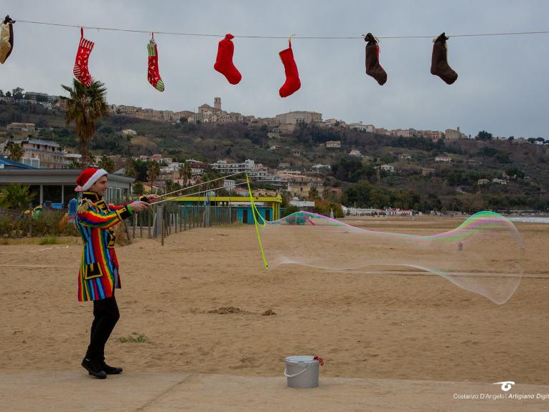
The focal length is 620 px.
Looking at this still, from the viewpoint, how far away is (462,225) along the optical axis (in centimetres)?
910

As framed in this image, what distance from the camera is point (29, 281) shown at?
46.5 ft

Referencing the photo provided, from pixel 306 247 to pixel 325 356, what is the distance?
13.0ft

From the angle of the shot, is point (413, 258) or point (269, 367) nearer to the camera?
point (269, 367)

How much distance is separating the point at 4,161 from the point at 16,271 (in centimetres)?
2627

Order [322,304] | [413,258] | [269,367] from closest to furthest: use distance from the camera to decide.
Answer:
[269,367], [413,258], [322,304]

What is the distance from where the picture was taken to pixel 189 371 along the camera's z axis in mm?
6670

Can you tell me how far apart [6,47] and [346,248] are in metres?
7.03

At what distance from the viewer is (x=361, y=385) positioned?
5.71 metres

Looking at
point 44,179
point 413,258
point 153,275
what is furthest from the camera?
point 44,179

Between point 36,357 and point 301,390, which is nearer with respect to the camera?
point 301,390

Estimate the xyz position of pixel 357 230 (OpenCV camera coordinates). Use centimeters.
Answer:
(134, 39, 1004)

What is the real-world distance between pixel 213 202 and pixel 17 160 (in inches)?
872

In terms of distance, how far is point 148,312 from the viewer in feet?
34.2

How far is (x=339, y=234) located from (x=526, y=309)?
3.71m

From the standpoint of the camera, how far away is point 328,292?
12955 mm

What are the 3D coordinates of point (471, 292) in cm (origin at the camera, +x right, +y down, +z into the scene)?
(406, 179, 1291)

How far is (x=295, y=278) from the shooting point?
15302mm

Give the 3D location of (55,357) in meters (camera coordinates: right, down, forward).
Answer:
(-2.59, 1.79, 7.32)

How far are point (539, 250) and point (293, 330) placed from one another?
21.7 m

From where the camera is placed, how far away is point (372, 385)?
18.8ft

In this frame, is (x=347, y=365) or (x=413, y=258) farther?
(x=413, y=258)

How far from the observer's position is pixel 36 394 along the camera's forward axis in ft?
17.2
